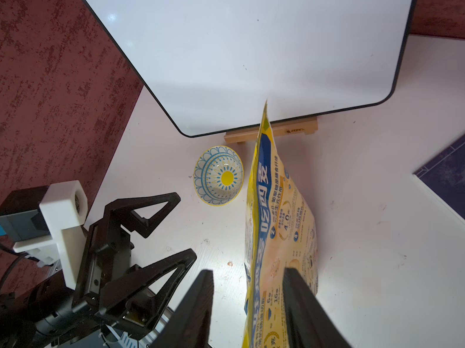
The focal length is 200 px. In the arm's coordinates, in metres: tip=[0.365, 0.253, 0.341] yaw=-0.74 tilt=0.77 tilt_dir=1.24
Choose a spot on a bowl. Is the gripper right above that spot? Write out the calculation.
Bowl: at (219, 175)
Going straight down, the gripper lands at: (295, 242)
Offset right in the picture ≈ -0.190 m
Offset up in the picture ≈ 0.118 m
Picture right, in the arm's axes = (cos(yaw), sin(yaw)) = (cos(-0.74), sin(-0.74)) = (0.738, -0.674)
Picture up, in the arm's axes = (-sin(yaw), cos(yaw)) = (0.674, 0.738)
Move = offset right × picture right + offset up × picture up = -0.190 × (0.738, -0.674) + 0.118 × (0.674, 0.738) = (-0.061, 0.215) m
New position = tip + move = (0.365, 0.253) + (-0.061, 0.215) = (0.304, 0.468) m
Length of the move = √((-0.061)² + 0.215²) = 0.223 m
Lined up (within 0.02 m)? 0.223 ≥ 0.02, so no
